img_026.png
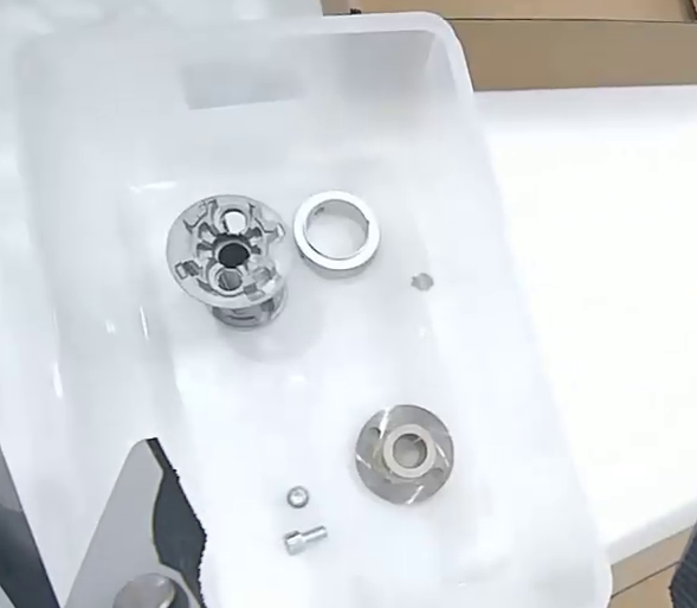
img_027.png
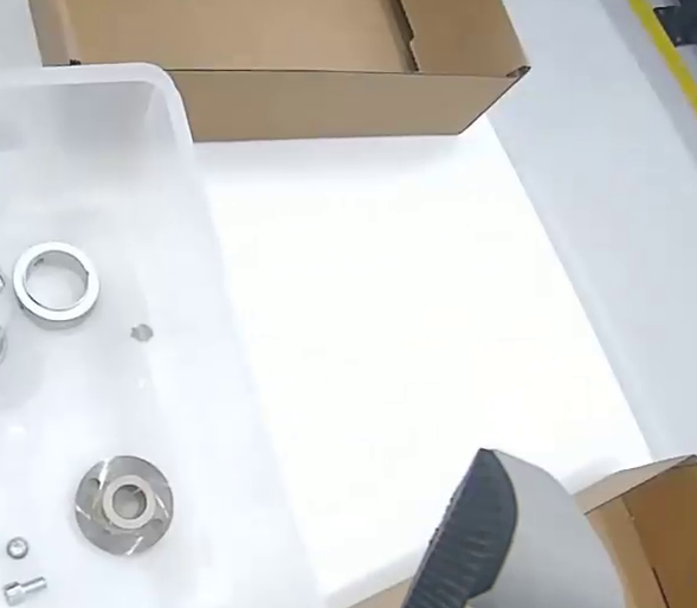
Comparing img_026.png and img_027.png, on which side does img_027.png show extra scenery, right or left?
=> right
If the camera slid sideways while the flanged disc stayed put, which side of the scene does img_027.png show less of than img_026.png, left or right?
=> left
